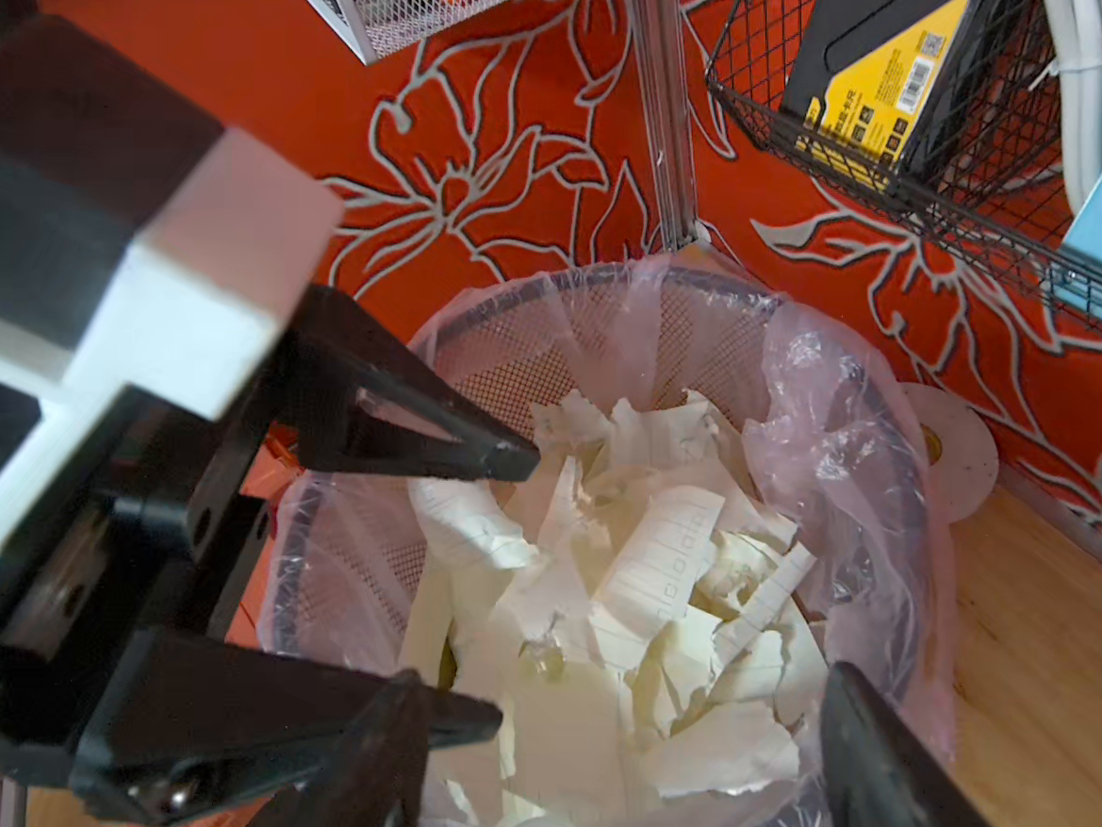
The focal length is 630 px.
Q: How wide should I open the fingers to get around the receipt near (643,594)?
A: Approximately 0.034 m.
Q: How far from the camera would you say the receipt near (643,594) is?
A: It's roughly 0.262 m from the lens.
